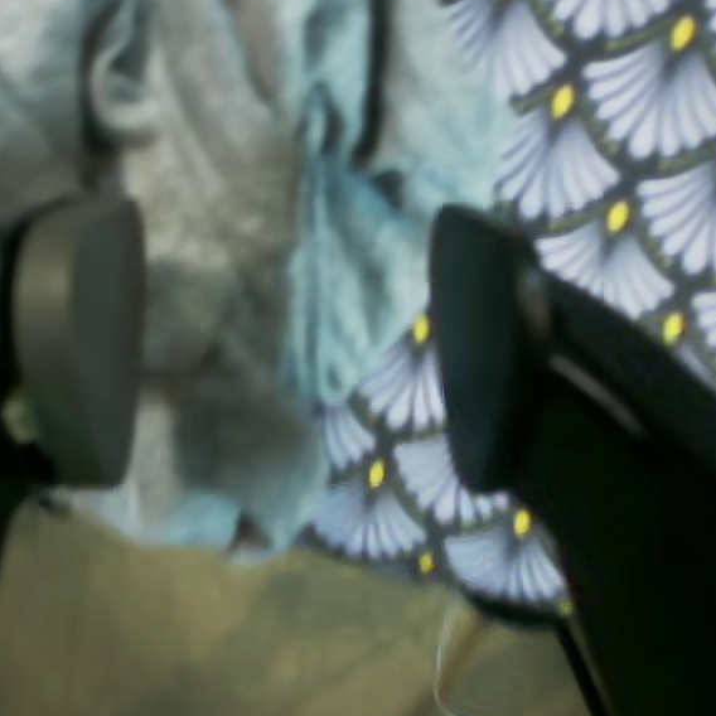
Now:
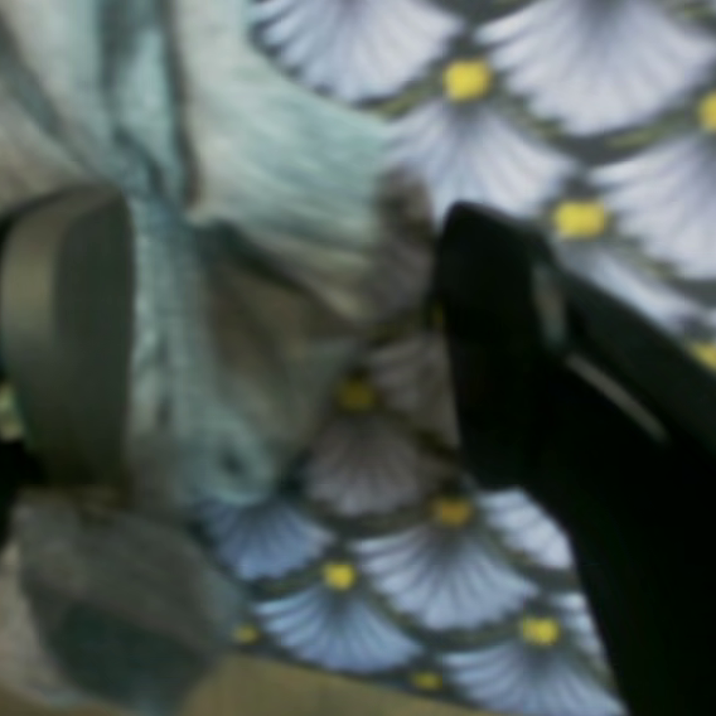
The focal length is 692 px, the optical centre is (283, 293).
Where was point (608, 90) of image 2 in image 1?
[666, 128]
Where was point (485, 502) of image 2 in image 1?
hidden
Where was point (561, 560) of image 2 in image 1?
hidden
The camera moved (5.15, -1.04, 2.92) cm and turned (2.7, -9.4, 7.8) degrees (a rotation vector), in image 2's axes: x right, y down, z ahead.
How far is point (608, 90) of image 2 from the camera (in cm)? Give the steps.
In image 1: (666, 128)
Lens distortion: small
Without the rotation = (666, 128) rotated by (-2.7, 9.4, -7.8) degrees = (796, 82)
Disparity in x = 796 - 608 = 188 px
Pixels from centre = 796 - 283 = 513 px
Depth = (focal length * move right - pixels from centre * move ahead) / disparity = (692 * 5.15 - 513 * 2.92) / 188 = (3563.8 - 1497.96) / 188 = 2065.84 / 188 = 11.0 cm
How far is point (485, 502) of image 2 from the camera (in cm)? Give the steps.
In image 1: hidden, so can't triangulate
Estimated depth ≈ 12.8 cm
